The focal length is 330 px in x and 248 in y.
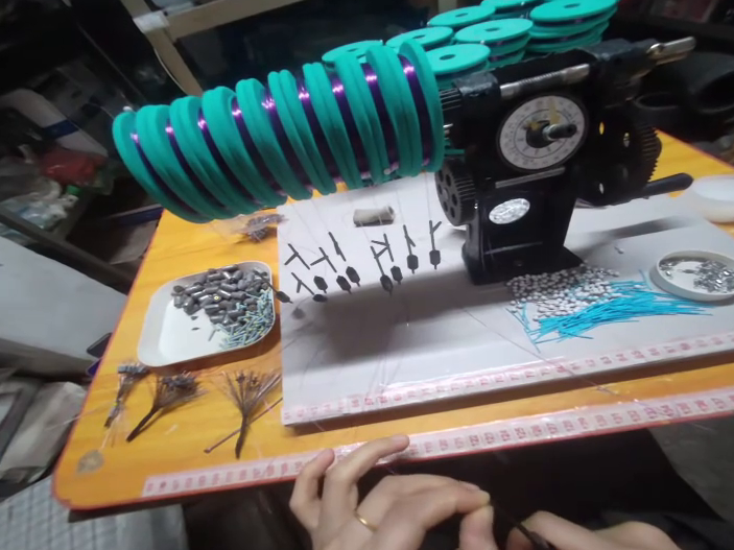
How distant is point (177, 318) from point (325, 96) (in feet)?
1.027

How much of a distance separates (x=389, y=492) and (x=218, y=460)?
0.143m

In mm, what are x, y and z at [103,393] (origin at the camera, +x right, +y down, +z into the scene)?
(-244, 145, 294)

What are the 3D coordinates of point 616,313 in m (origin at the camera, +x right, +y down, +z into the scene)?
(0.180, 0.037, 0.243)

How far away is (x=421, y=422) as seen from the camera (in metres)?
0.233

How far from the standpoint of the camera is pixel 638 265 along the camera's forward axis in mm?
272

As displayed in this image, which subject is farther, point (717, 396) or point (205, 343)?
point (205, 343)

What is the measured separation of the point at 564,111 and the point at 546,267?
148 millimetres

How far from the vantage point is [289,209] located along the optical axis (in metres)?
0.425

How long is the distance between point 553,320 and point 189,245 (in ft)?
1.405

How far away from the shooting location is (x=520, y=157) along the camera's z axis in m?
0.200

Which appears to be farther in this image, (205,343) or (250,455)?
(205,343)

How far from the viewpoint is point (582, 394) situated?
8.81 inches

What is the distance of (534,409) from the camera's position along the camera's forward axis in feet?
0.733

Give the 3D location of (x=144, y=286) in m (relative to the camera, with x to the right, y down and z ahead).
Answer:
(-0.271, 0.019, 0.397)

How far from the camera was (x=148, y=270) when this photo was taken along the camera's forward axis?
0.419 meters

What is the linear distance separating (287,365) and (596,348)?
0.226 metres

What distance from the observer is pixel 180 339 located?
32.4 cm

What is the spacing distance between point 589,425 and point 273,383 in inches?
8.98

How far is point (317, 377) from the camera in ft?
0.820
